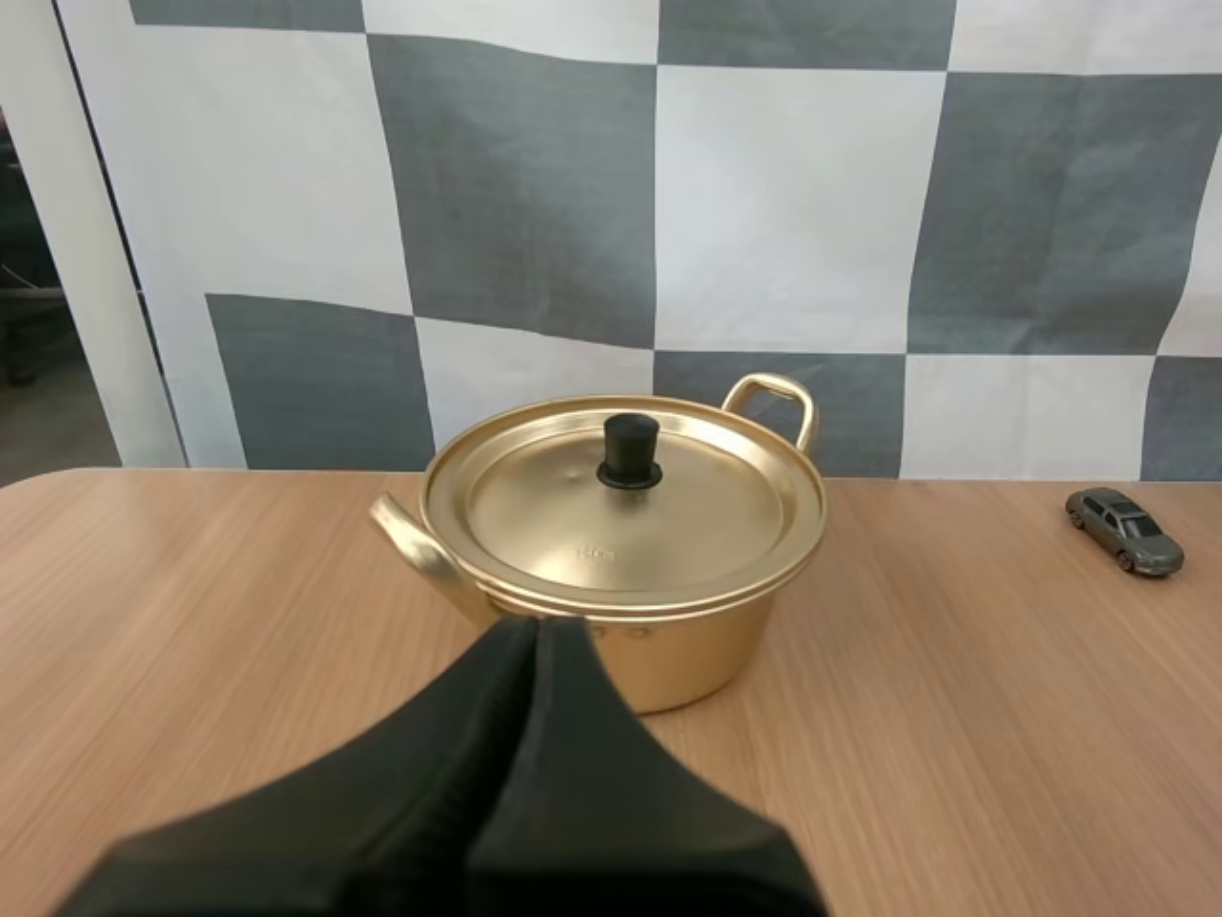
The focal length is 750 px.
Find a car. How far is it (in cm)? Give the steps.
Pixel: (1125, 532)
Endpoints: (1081, 491), (1171, 574)
Apparent size = √((1171 - 1081)² + (574 - 491)²) = 122 px
Actual size ≈ 6.1 cm
Depth = focal length × actual size / apparent size = 750 × 6.1 / 122 = 37.5 cm
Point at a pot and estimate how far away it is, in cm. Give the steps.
Pixel: (631, 572)
Endpoints: (427, 579), (823, 529)
Apparent size = √((823 - 427)² + (579 - 529)²) = 399 px
Actual size ≈ 14.9 cm
Depth = focal length × actual size / apparent size = 750 × 14.9 / 399 = 28.0 cm
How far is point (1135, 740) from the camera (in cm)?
28.7
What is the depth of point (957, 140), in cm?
42.0
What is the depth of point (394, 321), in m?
0.471
